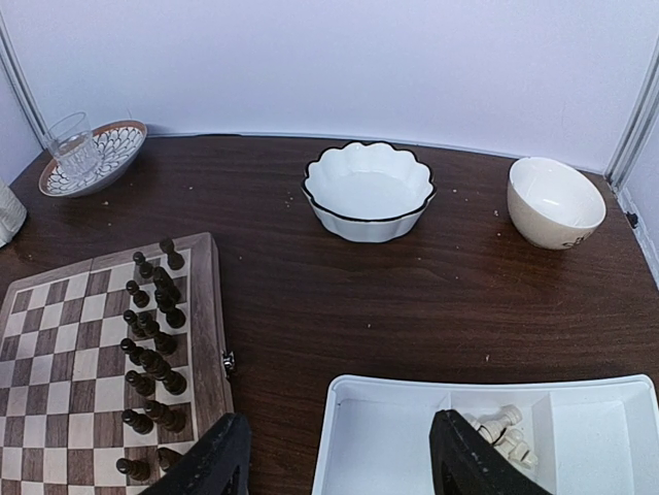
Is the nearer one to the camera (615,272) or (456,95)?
(615,272)

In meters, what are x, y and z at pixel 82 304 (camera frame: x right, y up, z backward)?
(-0.250, -0.059, -0.282)

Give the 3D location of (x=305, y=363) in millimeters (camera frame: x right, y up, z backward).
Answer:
(-24, -96, -274)

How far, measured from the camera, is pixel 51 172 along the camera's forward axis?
453mm

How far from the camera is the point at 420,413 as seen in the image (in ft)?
0.778

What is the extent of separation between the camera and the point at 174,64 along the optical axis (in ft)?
1.548

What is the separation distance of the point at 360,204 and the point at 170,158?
0.316 metres

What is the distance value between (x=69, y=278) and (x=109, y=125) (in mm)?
362

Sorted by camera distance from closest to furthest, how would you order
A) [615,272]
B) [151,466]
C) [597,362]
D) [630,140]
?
[151,466] < [597,362] < [615,272] < [630,140]

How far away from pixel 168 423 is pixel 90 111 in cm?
65.0

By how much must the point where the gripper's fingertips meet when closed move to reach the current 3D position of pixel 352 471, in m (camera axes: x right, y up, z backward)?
(0.011, -0.105, -0.119)

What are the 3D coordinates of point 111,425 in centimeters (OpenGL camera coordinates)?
(-17.2, -13.9, -20.7)

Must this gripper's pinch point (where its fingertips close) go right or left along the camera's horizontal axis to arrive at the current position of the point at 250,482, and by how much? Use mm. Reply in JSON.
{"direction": "left", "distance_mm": 62}

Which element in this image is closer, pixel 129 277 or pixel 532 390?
pixel 532 390

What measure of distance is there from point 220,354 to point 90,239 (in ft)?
0.905

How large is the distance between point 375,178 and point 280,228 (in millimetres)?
128

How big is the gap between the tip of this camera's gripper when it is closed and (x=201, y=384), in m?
0.184

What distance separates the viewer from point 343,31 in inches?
16.14

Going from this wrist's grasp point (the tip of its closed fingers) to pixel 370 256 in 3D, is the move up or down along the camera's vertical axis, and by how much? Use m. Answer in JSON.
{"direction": "up", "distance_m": 0.043}

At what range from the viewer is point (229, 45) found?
0.443 metres

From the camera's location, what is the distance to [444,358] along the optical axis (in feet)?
0.888

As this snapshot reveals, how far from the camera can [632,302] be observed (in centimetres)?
28.7

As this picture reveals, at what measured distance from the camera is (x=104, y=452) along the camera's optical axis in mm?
192

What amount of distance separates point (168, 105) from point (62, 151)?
0.201m

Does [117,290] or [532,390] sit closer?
[532,390]

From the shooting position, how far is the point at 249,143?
0.504 metres

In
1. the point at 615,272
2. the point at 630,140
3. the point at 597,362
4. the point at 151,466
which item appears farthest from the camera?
the point at 630,140
